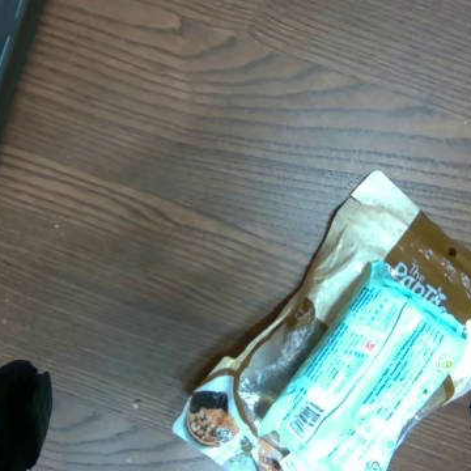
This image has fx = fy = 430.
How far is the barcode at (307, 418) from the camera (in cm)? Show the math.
Real size ≈ 2.3 cm
Edge pixels: (296, 434), (317, 405)
Size in the image = √((317 − 296)² + (434 − 405)²) = 36 px
Distance from the camera = focal length × real size ÷ size in the image = 430 × 2.3 ÷ 36 = 27.5 cm
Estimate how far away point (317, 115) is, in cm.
29.5
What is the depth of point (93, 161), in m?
0.294
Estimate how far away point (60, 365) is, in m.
0.303
